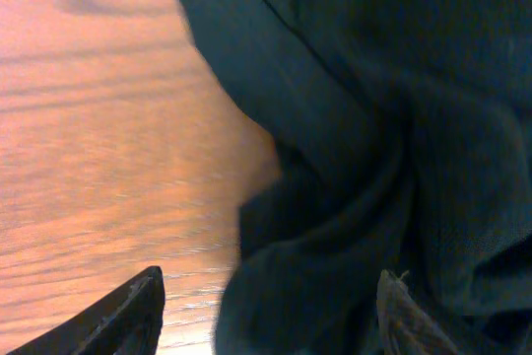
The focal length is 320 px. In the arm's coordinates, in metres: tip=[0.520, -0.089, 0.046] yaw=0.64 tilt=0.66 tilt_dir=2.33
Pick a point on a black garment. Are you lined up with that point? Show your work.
Black garment: pixel (415, 97)
Spot straight below the gripper: (279, 280)
Error right in the picture ~ 0.063 m
Error up in the picture ~ 0.081 m
Picture right, in the arm's axes = (cos(yaw), sin(yaw)) = (cos(0.64), sin(0.64)) = (0.802, 0.597)
Picture up, in the arm's axes = (-sin(yaw), cos(yaw)) = (-0.597, 0.802)
Move = error right * picture right + error up * picture up = 0.063 * (0.802, 0.597) + 0.081 * (-0.597, 0.802) = (0.002, 0.103) m
Goal = tip + move = (0.520, -0.089) + (0.002, 0.103) = (0.522, 0.014) m
Distance to move = sqrt(0.002**2 + 0.103**2) = 0.103 m
Lined up (within 0.02 m)? 0.103 >= 0.02, so no
